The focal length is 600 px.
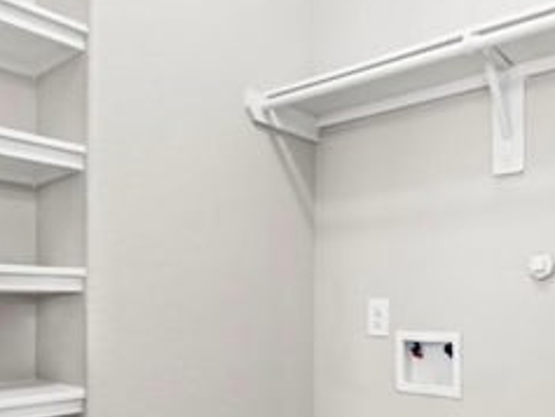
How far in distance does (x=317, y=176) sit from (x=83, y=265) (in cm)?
100

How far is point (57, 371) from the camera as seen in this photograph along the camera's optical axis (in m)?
1.61

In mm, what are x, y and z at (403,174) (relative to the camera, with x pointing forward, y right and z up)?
(2033, 421, 96)

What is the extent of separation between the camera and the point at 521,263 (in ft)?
5.64

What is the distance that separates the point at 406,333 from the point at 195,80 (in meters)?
1.03

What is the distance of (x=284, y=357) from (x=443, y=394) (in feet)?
1.84

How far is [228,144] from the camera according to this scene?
1979 millimetres

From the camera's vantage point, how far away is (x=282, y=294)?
209 cm

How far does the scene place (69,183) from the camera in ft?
5.46

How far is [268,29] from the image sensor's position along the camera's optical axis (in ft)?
7.21

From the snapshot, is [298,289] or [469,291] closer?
[469,291]

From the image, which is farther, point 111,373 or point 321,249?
point 321,249

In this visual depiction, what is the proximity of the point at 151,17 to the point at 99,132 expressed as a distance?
1.29 ft

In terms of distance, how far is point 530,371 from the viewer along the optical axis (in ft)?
5.41

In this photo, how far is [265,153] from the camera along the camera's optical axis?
2.10 m

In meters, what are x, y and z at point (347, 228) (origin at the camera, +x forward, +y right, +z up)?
(2.17, 0.25, -0.09)

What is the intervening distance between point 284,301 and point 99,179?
79 cm

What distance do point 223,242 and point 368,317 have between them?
572 millimetres

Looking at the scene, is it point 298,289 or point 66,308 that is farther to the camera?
point 298,289

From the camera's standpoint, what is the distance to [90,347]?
60.5 inches

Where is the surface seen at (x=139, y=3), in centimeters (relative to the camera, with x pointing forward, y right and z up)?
(179, -38, 54)
